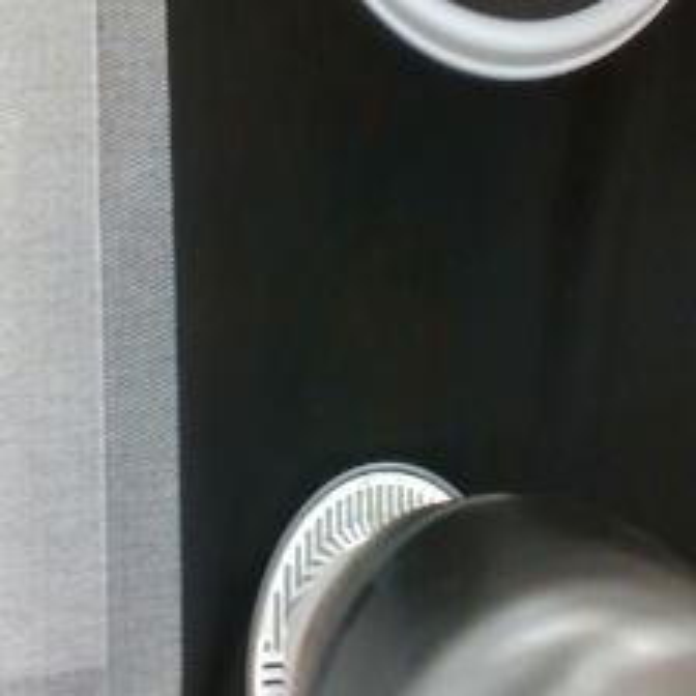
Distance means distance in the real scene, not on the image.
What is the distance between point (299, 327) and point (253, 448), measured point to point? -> Estimated: 5.5 cm.
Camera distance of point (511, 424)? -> Depth: 45.7 cm.
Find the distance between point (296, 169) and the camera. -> Close to 46.1 cm.
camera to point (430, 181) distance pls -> 46.6 cm, roughly.
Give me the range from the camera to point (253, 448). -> Point (253, 448) sits about 44.5 cm away.
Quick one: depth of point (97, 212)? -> Point (97, 212) sits about 45.2 cm away.
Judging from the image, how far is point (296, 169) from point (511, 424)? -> They're about 16.5 cm apart.
